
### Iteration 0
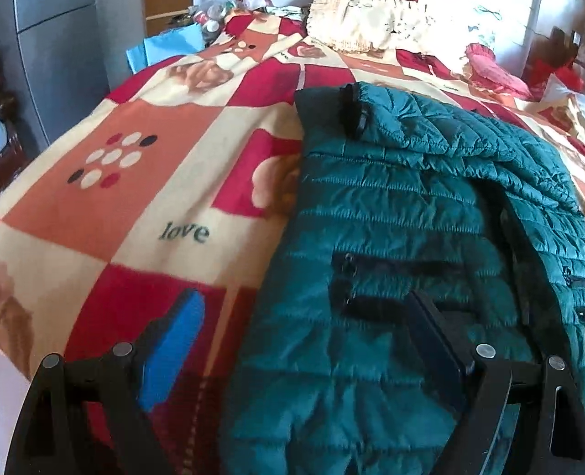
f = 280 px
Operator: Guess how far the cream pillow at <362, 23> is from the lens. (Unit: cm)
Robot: ~85.8 centimetres
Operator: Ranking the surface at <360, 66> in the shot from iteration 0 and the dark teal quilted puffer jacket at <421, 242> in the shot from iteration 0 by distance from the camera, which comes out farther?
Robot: The surface at <360, 66> in the shot from iteration 0

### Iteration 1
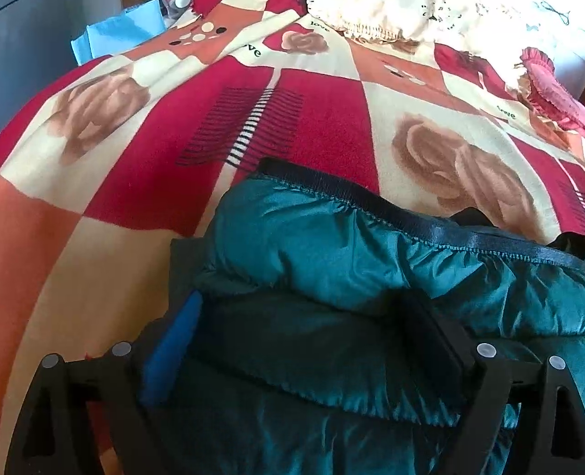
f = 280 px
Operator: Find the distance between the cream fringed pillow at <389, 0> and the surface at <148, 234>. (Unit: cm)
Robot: ~81.6 centimetres
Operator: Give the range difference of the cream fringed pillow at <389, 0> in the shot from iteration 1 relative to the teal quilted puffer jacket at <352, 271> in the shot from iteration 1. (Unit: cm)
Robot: ~41.8 centimetres
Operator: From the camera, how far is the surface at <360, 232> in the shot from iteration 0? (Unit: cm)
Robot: ~23.1 centimetres
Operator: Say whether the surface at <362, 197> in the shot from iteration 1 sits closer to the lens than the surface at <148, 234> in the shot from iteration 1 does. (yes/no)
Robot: Yes
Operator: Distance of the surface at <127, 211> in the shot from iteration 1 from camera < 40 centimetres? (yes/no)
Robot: Yes
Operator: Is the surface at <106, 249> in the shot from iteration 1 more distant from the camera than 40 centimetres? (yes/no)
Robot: No
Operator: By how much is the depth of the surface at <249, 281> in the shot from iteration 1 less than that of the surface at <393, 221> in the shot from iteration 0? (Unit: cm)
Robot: 12.0 centimetres
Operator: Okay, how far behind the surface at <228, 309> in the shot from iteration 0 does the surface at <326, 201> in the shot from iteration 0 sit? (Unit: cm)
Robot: ~4.3 centimetres
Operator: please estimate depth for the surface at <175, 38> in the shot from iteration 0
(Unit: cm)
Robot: ~77.2 centimetres
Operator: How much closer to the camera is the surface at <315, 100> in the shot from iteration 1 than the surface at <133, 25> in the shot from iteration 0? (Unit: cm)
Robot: 81.2 centimetres
